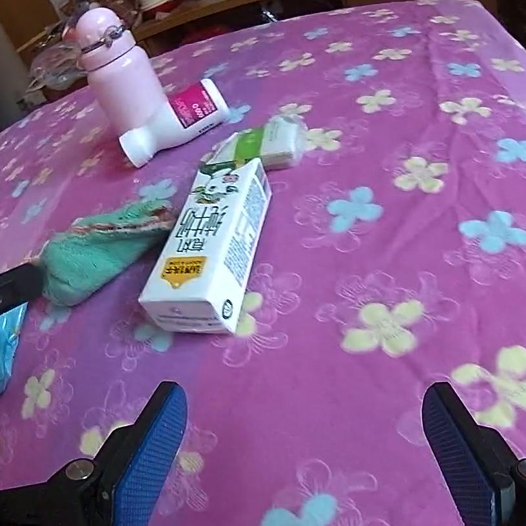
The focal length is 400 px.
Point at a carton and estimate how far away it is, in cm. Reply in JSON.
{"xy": [211, 255], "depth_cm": 21.4}
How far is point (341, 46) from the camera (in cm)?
44.4
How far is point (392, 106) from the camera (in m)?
0.329
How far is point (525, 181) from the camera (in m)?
0.240
